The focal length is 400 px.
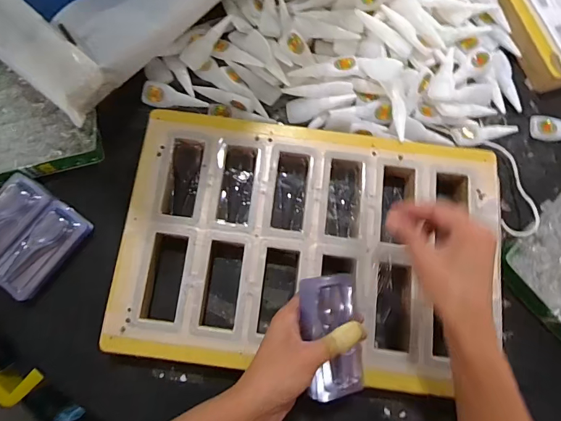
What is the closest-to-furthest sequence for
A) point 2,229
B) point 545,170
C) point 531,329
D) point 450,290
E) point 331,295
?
point 450,290 → point 331,295 → point 2,229 → point 531,329 → point 545,170

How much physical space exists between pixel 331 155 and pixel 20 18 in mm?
379

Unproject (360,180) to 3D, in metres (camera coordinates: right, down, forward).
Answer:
(0.093, -0.035, 0.471)

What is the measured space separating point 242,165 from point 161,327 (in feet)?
0.647

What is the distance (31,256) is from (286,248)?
28.5 cm

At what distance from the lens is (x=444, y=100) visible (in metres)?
0.509

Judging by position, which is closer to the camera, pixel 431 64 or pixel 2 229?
pixel 2 229

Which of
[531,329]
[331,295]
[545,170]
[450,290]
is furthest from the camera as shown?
[545,170]

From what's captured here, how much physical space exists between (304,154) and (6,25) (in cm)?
36.5

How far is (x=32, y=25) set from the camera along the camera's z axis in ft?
1.407

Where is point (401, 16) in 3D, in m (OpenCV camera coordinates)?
(0.151, -0.242, 0.506)

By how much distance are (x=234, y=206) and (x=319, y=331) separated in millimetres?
168

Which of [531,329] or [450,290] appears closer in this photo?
[450,290]

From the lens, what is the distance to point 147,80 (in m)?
0.509

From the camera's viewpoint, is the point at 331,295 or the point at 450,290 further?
the point at 331,295

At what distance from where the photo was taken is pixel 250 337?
42.4cm

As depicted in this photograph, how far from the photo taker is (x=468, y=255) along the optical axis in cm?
33.5

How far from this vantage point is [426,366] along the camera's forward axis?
42.4cm

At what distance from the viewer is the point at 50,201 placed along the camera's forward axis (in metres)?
0.462

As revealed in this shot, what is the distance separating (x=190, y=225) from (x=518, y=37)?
0.498m

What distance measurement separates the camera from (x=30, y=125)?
1.588 ft

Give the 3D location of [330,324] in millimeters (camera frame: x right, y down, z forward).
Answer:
(46, 106, 380)

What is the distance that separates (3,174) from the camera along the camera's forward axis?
1.496 feet
